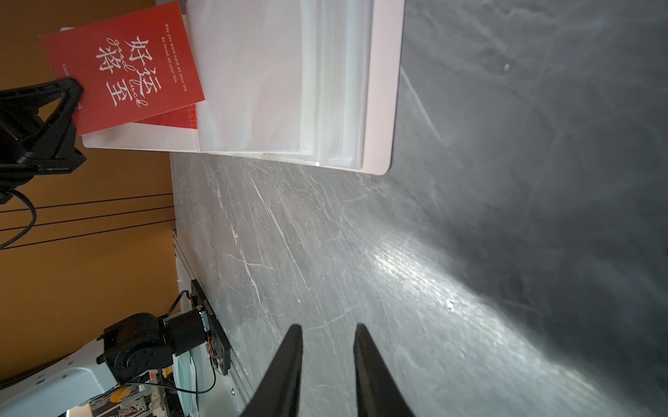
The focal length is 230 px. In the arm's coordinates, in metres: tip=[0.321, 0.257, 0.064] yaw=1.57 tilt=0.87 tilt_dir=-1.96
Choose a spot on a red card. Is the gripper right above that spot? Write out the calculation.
Red card: at (126, 55)
Where the gripper would land: (398, 289)
Gap right in the image ≈ -0.279 m
Gap up in the image ≈ 0.167 m
Image right, in the arm's axes = (cos(yaw), sin(yaw)) = (cos(1.57), sin(1.57)) = (0.001, 1.000)
Image up, in the arm's axes = (-sin(yaw), cos(yaw)) = (-1.000, 0.001)
Move = gap right × image right + gap up × image up = -0.279 × (0.001, 1.000) + 0.167 × (-1.000, 0.001) = (-0.167, -0.279) m
Goal = tip + move = (0.321, 0.257) + (-0.167, -0.279) = (0.154, -0.022) m
Length of the move = √((-0.167)² + (-0.279)²) = 0.325 m
Lined up (within 0.02 m)? 0.325 ≥ 0.02, so no
